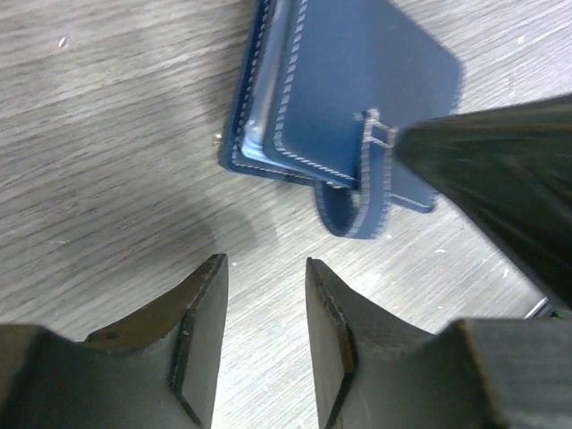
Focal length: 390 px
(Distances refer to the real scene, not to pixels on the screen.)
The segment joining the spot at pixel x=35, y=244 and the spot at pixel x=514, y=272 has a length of 37.3 cm.
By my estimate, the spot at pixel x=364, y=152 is 13.4 cm from the camera.
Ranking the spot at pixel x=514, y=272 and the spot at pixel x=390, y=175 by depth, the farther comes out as the spot at pixel x=514, y=272.
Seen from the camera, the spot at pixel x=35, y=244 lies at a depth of 11.1 cm.
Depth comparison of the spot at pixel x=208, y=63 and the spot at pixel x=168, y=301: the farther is the spot at pixel x=208, y=63.
